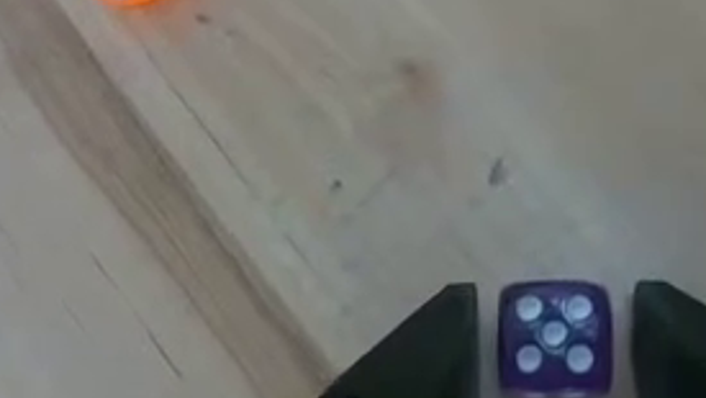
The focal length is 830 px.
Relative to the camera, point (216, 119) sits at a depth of 0.13 metres.
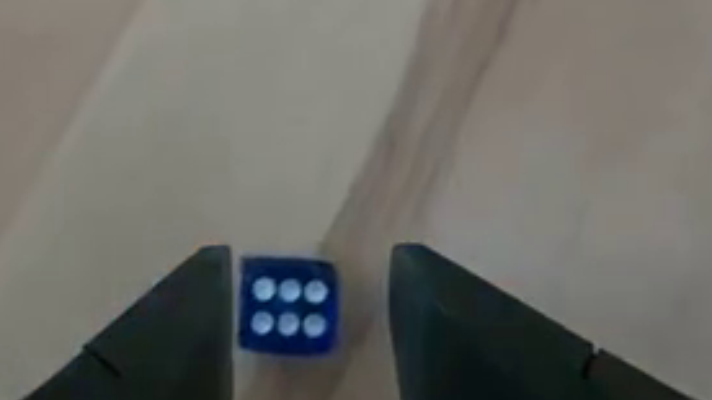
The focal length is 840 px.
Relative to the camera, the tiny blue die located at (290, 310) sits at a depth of 0.12 metres.
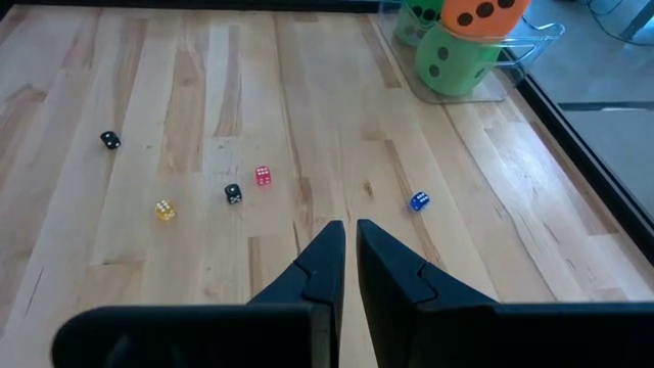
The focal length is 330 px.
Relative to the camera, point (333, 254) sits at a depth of 0.08 metres.
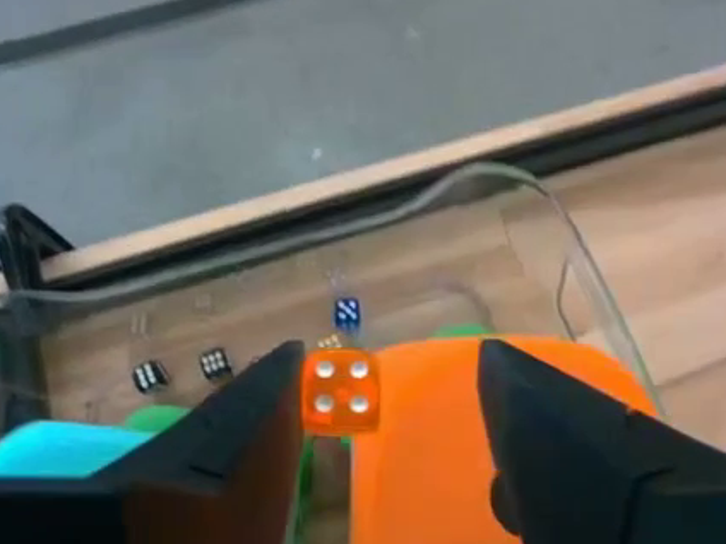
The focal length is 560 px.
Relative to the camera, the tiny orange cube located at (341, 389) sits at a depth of 0.10 metres.
